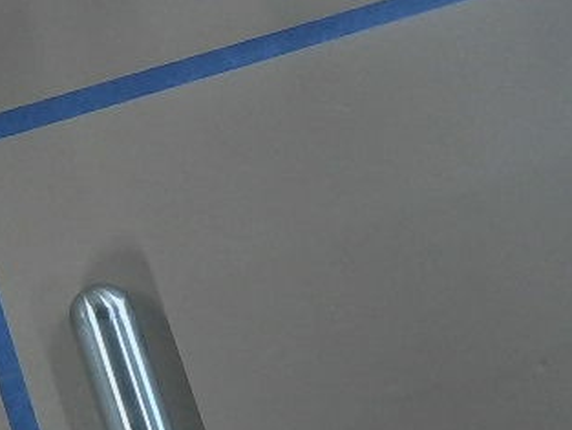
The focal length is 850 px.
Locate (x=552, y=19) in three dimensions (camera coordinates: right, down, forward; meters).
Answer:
(0.113, -0.084, 0.371)

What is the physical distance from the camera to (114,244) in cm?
32.9

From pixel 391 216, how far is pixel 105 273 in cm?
11.8

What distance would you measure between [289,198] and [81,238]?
84 mm

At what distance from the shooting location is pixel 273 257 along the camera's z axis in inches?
13.53

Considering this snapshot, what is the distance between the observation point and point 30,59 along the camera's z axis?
321 millimetres

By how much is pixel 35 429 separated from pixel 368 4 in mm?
214

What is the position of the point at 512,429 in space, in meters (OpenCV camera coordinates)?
(0.092, 0.087, 0.367)

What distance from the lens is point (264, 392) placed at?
34.3 cm

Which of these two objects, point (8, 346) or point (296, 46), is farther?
point (296, 46)

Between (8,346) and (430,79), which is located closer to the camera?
(8,346)

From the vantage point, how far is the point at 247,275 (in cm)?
34.1

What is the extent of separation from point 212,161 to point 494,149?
11.9cm

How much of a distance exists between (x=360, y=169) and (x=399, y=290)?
2.02 inches

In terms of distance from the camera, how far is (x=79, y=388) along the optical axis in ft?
1.073

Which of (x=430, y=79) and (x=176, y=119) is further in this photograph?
(x=430, y=79)

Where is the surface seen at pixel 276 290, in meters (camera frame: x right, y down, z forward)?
(-0.004, 0.030, 0.344)

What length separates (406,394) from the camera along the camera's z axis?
35.6 cm

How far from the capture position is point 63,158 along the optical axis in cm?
32.4

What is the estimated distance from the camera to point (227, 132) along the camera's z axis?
0.339 metres
